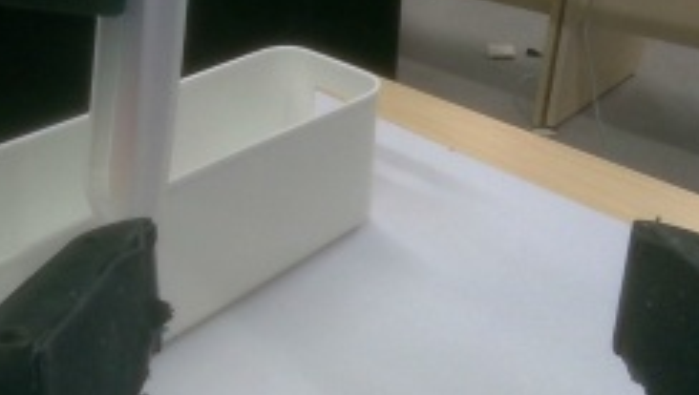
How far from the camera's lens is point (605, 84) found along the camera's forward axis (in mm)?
2096

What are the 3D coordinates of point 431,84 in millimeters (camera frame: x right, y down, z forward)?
(279, -389, 2170)

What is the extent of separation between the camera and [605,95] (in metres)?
2.13

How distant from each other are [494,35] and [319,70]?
2295 mm

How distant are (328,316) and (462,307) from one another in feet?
0.24

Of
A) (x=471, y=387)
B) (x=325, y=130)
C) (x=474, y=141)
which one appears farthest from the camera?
(x=474, y=141)

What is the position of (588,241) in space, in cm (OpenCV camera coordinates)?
(14.5, 2.7, 38.1)

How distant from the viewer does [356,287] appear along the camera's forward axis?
1.152 ft

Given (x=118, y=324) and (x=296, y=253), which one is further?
(x=296, y=253)

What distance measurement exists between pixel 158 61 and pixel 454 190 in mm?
299

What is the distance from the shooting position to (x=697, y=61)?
2.34m

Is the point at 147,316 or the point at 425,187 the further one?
the point at 425,187

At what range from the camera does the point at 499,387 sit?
0.29 m

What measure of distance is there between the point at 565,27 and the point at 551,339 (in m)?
1.64

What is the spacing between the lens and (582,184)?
18.32 inches

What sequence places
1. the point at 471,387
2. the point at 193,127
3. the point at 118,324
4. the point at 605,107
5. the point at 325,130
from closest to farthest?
the point at 118,324 < the point at 471,387 < the point at 325,130 < the point at 193,127 < the point at 605,107

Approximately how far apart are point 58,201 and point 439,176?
0.814 ft

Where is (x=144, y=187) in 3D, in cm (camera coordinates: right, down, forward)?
(-5.5, -0.3, 16.6)

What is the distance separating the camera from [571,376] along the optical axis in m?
0.30

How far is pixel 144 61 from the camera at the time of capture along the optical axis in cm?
15.3

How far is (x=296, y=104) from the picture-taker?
41.7cm

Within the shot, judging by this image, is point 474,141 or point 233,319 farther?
point 474,141

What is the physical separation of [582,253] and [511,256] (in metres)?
0.04
